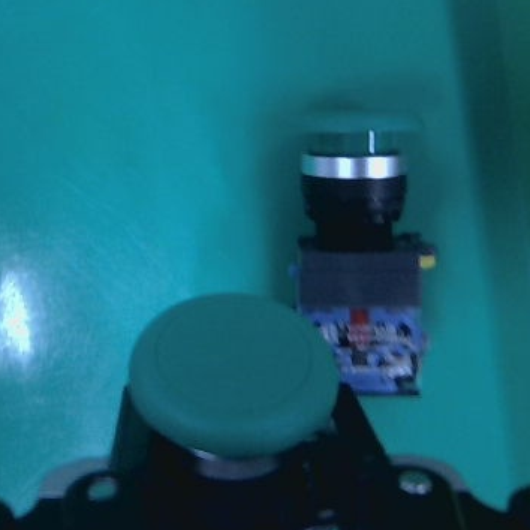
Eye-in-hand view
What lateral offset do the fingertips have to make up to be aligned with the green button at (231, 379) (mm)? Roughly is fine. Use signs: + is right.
-3

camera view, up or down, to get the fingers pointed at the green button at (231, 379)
up

